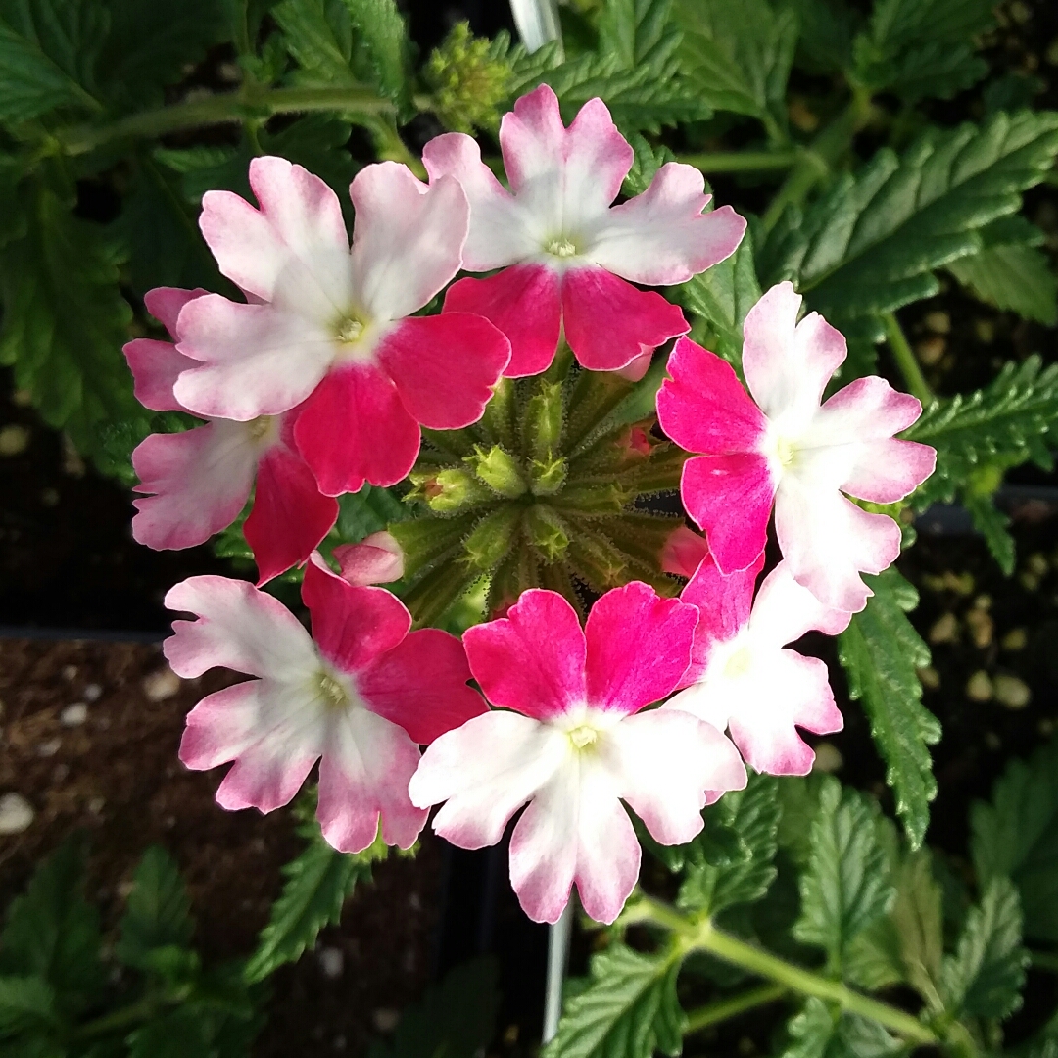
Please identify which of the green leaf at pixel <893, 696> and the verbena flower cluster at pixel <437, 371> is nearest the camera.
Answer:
The verbena flower cluster
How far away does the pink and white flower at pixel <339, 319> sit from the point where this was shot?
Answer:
109 mm
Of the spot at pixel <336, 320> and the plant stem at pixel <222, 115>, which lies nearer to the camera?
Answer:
The spot at pixel <336, 320>
